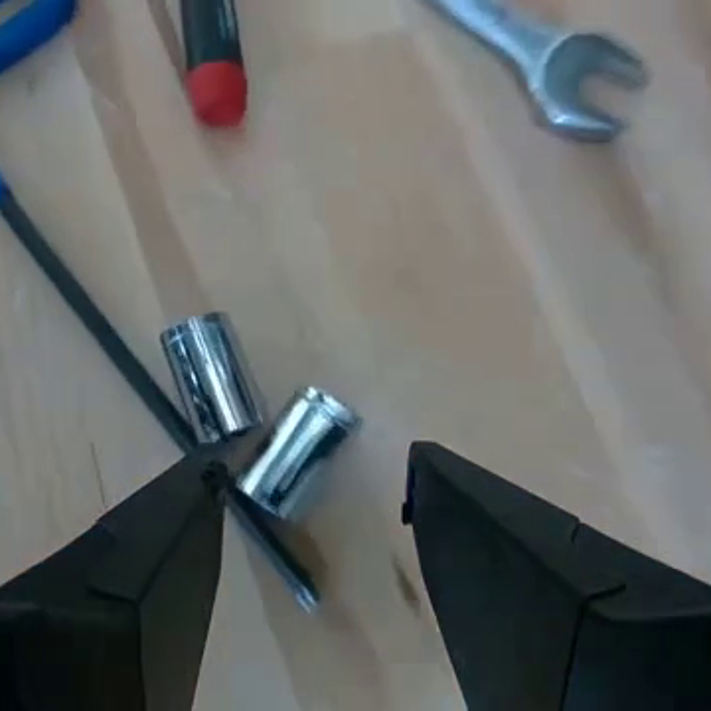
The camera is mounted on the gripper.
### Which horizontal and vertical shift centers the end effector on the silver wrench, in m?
Go 0.06 metres right and 0.07 metres up.

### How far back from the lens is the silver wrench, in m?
It's roughly 0.16 metres from the lens.

